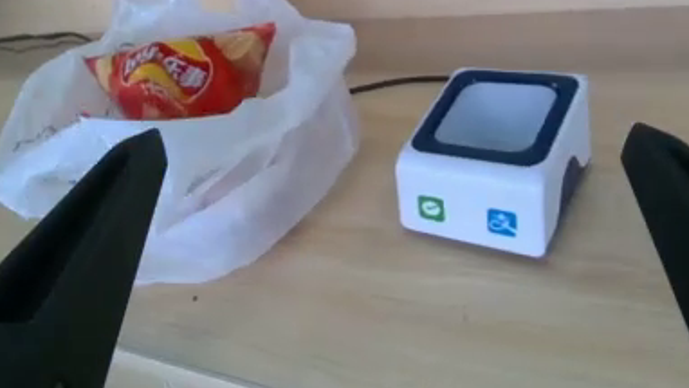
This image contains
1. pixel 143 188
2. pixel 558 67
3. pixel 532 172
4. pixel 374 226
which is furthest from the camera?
pixel 558 67

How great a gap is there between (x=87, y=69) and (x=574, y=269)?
423mm

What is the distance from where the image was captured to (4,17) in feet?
3.433

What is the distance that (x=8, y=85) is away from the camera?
87.7 centimetres

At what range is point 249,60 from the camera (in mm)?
498

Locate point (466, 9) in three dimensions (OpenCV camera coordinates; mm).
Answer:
(140, -211, 667)

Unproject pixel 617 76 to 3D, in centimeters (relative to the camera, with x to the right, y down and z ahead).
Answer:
(23.8, -10.2, 50.4)

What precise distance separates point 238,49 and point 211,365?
0.870 feet

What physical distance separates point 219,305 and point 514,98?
231mm

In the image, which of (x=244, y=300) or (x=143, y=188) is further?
(x=244, y=300)

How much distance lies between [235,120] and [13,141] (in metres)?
0.195

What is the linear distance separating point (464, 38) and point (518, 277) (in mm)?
353

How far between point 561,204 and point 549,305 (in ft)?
0.224

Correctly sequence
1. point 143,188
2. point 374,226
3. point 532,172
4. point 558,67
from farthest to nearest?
point 558,67 → point 374,226 → point 532,172 → point 143,188

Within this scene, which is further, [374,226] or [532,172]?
[374,226]

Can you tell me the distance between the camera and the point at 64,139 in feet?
1.034

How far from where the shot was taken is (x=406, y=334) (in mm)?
328

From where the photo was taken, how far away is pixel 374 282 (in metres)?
0.365

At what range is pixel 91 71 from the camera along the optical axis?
1.677ft

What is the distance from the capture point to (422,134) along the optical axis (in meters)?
0.376

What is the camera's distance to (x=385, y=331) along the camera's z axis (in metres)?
0.334

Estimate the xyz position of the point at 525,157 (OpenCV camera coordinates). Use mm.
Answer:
(103, -21, 334)

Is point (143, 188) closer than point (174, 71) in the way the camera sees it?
Yes
